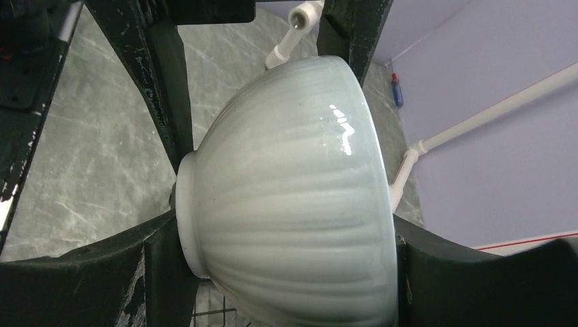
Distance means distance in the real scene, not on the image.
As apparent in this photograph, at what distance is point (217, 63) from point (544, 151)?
0.605m

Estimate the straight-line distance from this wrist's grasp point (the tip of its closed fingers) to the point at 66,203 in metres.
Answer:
0.311

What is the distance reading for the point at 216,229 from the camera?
89mm

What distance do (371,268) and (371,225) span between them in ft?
0.036

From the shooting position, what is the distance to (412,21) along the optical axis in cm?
74.1

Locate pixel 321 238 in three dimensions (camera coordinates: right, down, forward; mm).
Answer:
(7, 19, 75)

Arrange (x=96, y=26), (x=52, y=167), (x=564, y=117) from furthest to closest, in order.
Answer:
(x=564, y=117), (x=96, y=26), (x=52, y=167)

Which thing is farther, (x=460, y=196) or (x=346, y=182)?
(x=460, y=196)

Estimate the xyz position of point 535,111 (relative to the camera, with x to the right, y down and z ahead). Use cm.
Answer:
(45.1, -9.5, 54.7)

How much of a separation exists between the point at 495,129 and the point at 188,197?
0.673 meters

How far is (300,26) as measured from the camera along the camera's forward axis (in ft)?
1.512

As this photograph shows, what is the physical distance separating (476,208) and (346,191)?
2.106ft

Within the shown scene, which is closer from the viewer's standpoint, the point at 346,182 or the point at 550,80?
the point at 346,182

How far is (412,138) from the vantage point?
0.757 m

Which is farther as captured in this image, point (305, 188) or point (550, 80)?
point (550, 80)

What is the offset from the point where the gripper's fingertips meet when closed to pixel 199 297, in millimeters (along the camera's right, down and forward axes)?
(-113, 150, 217)

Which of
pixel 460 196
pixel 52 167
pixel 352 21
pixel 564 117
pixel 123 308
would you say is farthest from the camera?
pixel 460 196

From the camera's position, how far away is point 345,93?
0.084 metres

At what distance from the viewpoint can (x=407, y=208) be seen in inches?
26.11

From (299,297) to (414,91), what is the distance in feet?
2.631

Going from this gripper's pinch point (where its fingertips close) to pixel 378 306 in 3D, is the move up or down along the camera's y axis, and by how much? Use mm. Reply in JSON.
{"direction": "down", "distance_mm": 19}

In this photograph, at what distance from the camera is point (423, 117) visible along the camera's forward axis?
0.741 meters

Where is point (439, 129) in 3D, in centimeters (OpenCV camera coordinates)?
(34.4, -7.8, 69.9)

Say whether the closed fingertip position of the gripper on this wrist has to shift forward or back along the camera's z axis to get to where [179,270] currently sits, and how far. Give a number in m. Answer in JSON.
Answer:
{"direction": "back", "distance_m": 0.044}

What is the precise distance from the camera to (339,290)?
0.247 feet

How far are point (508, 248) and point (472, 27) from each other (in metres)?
0.584

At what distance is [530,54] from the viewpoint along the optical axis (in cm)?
56.7
